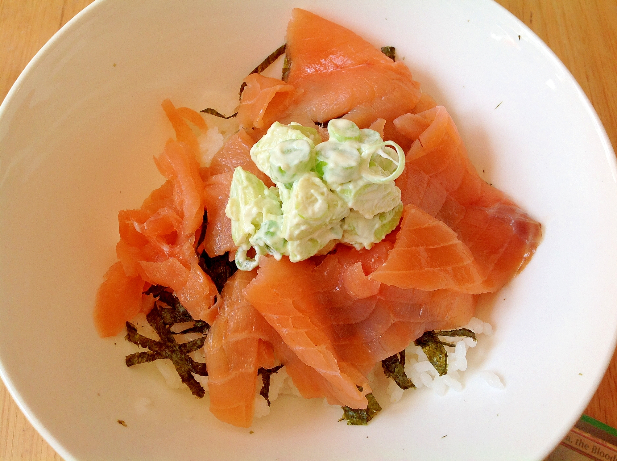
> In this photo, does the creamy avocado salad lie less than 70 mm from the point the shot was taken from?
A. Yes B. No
B. No
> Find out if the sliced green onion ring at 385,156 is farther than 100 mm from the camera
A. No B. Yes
B. Yes
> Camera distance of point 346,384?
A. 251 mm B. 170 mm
B. 170 mm
